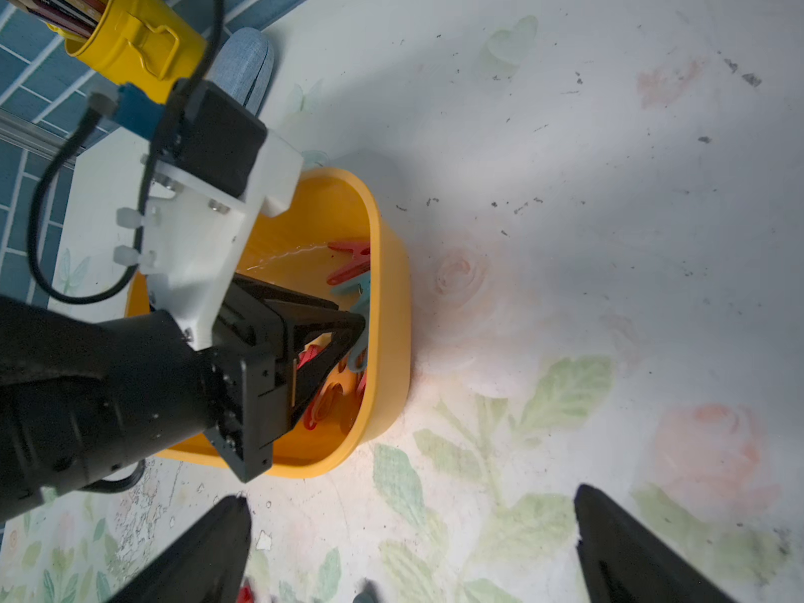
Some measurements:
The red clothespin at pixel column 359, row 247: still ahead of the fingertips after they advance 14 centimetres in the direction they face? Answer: Yes
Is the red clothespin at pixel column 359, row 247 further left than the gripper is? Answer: Yes
